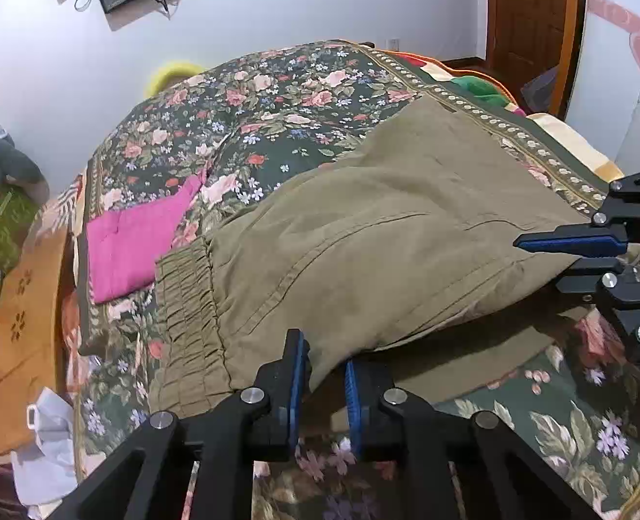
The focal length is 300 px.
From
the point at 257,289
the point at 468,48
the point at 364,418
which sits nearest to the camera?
the point at 364,418

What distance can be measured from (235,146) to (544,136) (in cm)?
41.1

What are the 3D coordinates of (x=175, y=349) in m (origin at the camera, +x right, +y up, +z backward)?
(-0.088, -0.055, -0.161)

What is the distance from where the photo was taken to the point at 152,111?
1.877ft

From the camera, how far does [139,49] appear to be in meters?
0.91

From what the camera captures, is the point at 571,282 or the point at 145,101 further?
the point at 145,101

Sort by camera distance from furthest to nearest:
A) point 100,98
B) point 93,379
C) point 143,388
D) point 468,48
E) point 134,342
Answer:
point 468,48
point 100,98
point 134,342
point 93,379
point 143,388

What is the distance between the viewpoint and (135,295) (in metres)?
0.35

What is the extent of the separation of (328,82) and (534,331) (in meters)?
0.57

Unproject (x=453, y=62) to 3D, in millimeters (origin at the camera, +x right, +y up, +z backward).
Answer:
(990, 1469, -1703)

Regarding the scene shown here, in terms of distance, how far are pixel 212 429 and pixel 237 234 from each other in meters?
0.17

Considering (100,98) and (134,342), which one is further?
(100,98)

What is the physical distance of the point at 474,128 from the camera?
31.1 centimetres

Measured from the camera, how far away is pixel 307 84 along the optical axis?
0.53 meters

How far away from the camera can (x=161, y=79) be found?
1073 mm

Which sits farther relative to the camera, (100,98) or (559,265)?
(100,98)

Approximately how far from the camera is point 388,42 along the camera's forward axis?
1.43 meters

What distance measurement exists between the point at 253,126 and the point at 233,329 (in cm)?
33.8

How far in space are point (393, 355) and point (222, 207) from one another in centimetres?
24.5

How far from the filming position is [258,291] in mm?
156

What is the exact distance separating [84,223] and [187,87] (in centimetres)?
40.6

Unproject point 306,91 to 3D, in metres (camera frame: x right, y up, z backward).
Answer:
(-0.027, 0.336, -0.528)

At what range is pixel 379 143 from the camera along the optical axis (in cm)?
32.2
